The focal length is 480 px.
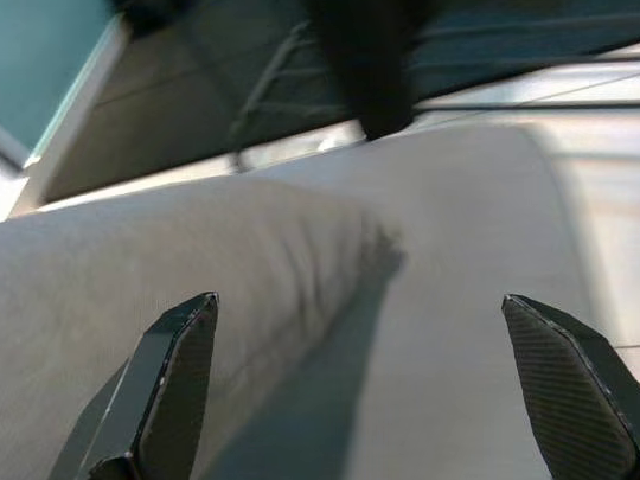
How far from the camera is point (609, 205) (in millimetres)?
832

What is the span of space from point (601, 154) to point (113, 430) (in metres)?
0.987

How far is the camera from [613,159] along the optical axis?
861mm

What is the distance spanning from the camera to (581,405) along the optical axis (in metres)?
0.080

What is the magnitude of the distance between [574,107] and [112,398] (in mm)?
1057

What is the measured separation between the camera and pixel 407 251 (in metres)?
0.481

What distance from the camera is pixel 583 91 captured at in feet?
3.122

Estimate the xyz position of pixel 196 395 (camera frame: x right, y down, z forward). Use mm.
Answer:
(-23, 29, 89)

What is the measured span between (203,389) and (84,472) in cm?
2.9

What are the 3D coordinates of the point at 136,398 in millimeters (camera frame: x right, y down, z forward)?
(-29, 25, 75)

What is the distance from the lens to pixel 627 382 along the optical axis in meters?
0.075

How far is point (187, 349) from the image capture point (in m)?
0.087

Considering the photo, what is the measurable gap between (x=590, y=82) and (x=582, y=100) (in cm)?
4.9

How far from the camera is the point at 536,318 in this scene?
9.9cm

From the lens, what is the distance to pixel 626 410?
0.071 meters

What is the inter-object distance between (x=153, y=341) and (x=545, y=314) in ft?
0.252

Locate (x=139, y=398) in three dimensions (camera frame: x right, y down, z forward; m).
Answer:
(-0.028, 0.025, 0.075)
